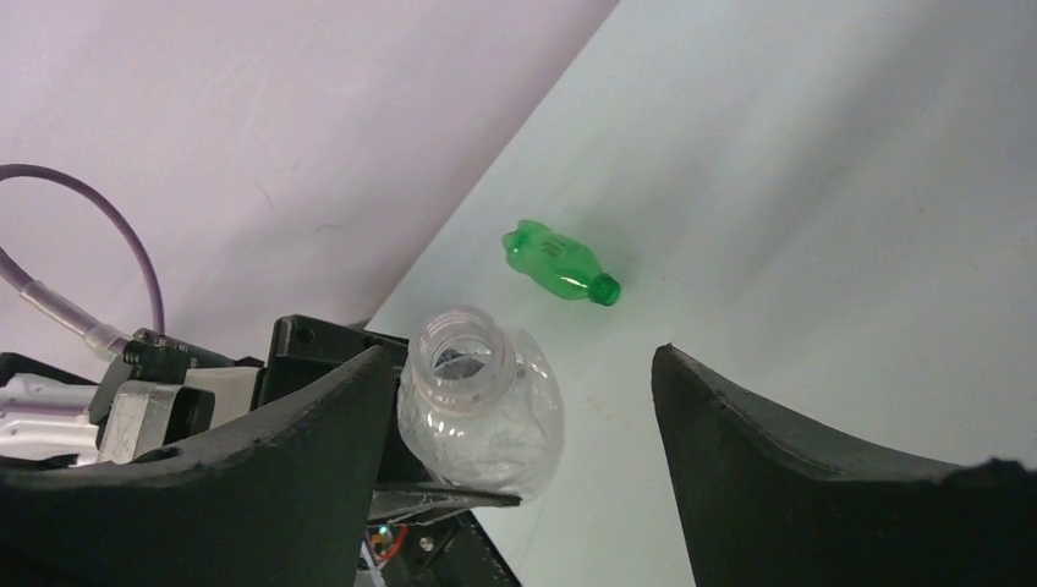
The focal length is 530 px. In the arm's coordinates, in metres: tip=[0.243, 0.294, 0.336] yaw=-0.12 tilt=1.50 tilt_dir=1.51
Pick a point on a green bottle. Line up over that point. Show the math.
Green bottle: pixel (549, 256)
Spot straight below the gripper: (787, 530)
Offset right in the image: about -0.149 m
Offset up in the image: about 0.271 m
Image right, in the arm's axes = (cos(yaw), sin(yaw)) = (cos(-0.12), sin(-0.12)) = (0.993, -0.120)
Image up, in the arm's axes = (-sin(yaw), cos(yaw)) = (0.120, 0.993)
Move = offset right * image right + offset up * image up = -0.149 * (0.993, -0.120) + 0.271 * (0.120, 0.993) = (-0.115, 0.287) m
Goal = tip + move = (0.243, 0.294) + (-0.115, 0.287) = (0.128, 0.581) m
Length of the move = sqrt((-0.115)^2 + 0.287^2) = 0.309 m
Lined up to begin with (within 0.02 m)? 0.309 >= 0.02, so no
